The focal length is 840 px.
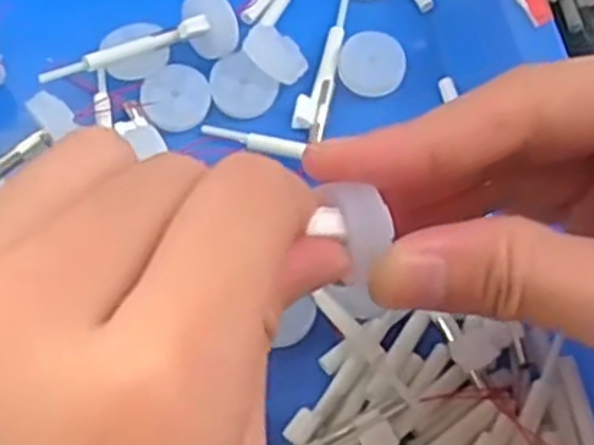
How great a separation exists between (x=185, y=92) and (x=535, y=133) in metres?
0.128

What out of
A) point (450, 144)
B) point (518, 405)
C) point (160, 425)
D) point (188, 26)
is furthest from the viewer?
point (188, 26)

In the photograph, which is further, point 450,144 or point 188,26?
point 188,26

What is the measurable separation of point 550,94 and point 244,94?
0.123 meters

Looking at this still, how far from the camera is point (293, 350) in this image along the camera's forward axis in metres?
0.227

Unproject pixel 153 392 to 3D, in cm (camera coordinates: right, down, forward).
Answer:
(-1.7, 2.0, 9.9)

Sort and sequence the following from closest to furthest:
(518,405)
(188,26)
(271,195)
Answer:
(271,195), (518,405), (188,26)

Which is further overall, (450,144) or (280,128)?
(280,128)

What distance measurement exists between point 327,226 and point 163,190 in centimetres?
4.0

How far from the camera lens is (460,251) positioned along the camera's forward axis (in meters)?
0.159

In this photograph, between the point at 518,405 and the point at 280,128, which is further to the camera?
the point at 280,128

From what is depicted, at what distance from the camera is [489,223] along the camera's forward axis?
160 mm

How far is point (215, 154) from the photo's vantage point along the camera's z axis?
25.1 centimetres

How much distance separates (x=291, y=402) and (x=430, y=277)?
0.078 metres

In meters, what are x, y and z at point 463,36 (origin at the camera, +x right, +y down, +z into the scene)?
(0.055, -0.062, 0.278)

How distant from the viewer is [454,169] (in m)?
0.158

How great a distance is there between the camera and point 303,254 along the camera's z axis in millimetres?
153

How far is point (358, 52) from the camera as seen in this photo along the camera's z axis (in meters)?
0.266

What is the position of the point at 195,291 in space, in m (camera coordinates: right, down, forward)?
(-0.013, 0.009, 0.111)

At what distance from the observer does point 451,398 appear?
0.221m

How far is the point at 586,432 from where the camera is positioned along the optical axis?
0.212 m

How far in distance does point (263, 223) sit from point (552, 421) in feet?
0.400

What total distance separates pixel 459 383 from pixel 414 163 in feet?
0.281
